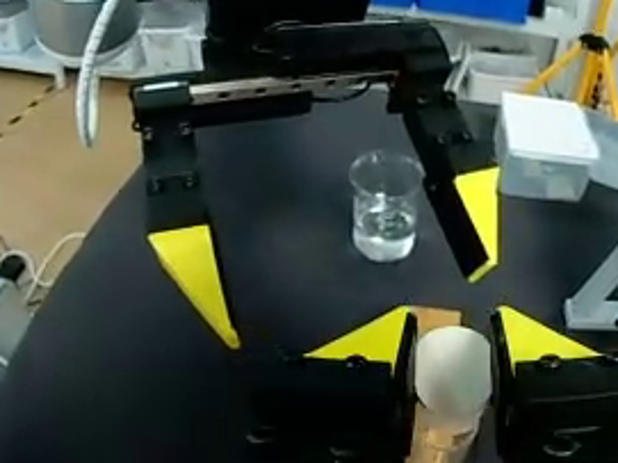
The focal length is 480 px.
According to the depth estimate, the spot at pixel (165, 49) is 2008 mm from the camera.
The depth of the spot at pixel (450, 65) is 187 mm.
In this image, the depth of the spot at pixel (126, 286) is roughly 434 mm.
